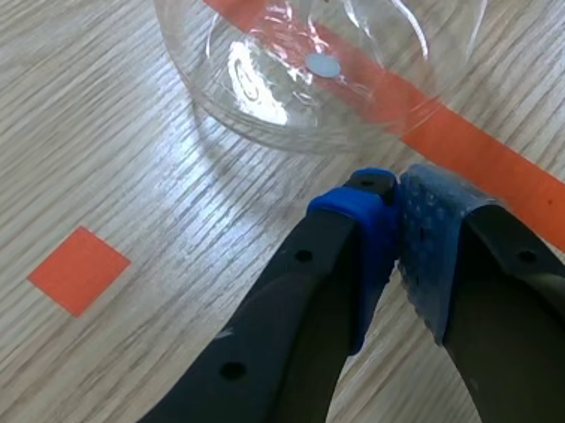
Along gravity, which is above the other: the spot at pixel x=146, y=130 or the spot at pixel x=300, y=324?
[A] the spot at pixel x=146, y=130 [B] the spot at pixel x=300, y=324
B
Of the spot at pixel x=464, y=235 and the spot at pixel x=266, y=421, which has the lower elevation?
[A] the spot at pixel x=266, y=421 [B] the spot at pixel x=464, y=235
B
